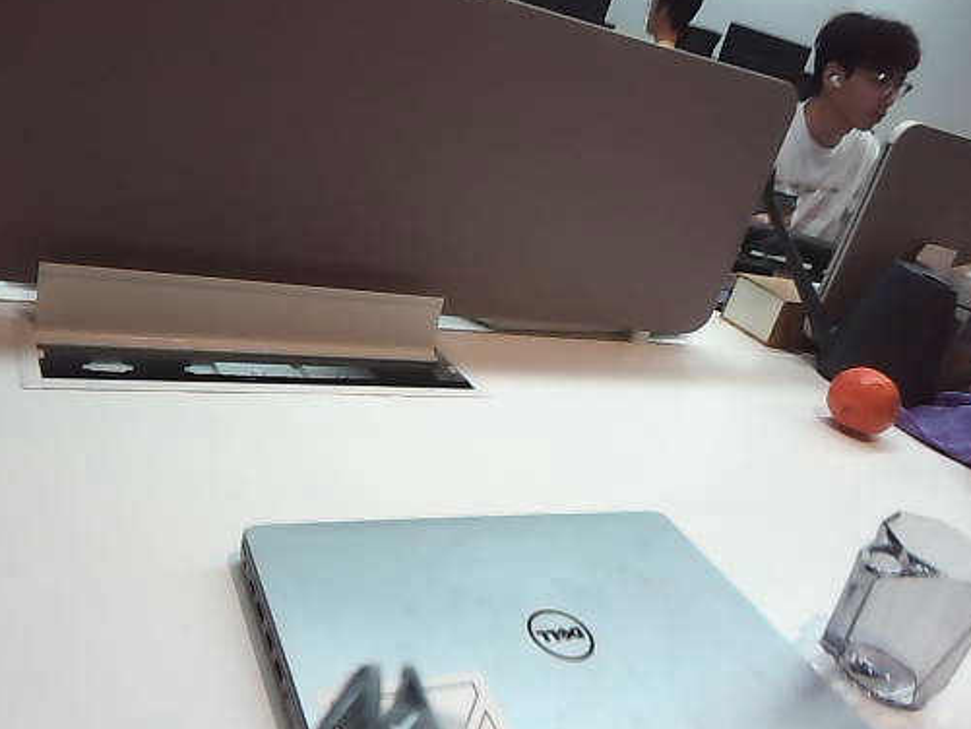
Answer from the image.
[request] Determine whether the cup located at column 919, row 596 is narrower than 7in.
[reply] yep
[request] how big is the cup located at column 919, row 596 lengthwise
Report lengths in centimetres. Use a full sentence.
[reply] Measured end to end, the cup located at column 919, row 596 is approximately 12cm.
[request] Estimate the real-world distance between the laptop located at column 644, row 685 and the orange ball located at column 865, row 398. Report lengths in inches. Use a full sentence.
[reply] The distance of the laptop located at column 644, row 685 from the orange ball located at column 865, row 398 is about 24in.
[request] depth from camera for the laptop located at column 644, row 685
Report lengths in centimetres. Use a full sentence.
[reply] The distance between the lens and the laptop located at column 644, row 685 is 49cm.
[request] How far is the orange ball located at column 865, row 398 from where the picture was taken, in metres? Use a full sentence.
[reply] The orange ball located at column 865, row 398 has a depth from the camera of 0.99m.
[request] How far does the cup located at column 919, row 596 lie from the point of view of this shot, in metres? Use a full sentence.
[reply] The distance between the lens and the cup located at column 919, row 596 is 0.54m.
